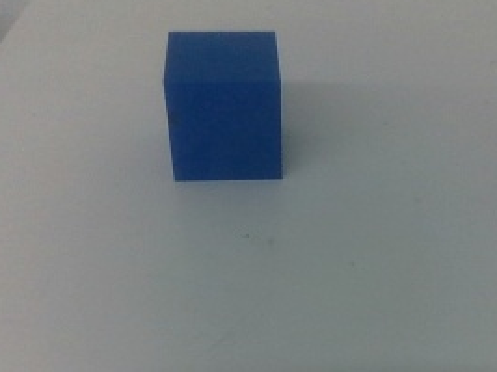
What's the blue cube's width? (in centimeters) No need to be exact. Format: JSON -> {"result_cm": 5}
